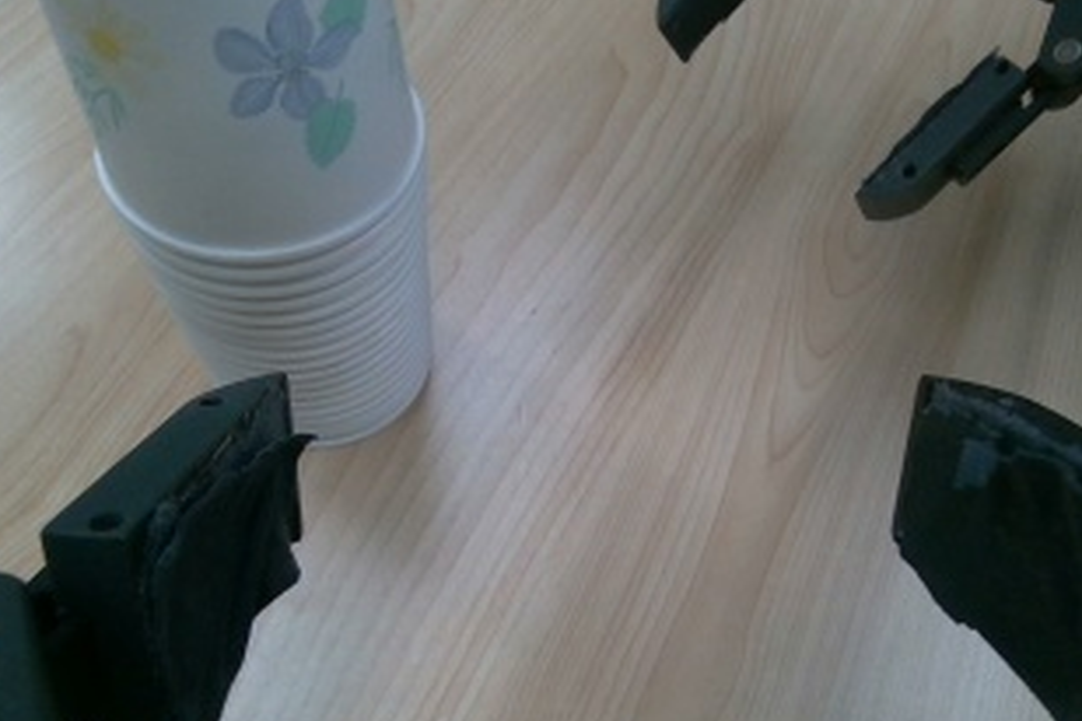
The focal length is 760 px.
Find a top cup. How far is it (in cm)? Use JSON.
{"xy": [239, 82], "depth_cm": 12.4}
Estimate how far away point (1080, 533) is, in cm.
7.1
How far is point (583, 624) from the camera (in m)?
0.217
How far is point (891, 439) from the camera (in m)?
0.254
